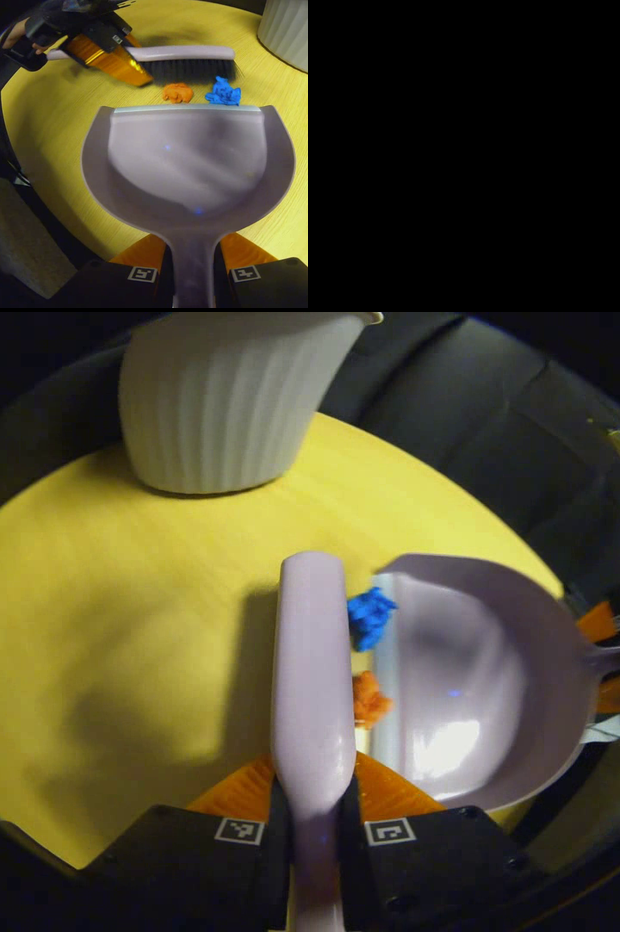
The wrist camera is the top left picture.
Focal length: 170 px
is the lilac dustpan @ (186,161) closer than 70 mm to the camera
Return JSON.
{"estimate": false}
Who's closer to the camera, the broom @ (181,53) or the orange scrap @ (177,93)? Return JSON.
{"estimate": "broom"}
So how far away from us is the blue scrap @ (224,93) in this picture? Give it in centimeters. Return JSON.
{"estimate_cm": 17.1}
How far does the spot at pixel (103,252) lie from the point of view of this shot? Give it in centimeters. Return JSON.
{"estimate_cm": 19.0}
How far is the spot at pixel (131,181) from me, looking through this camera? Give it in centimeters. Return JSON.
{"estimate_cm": 16.8}
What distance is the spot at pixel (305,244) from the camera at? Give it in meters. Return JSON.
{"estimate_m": 0.117}
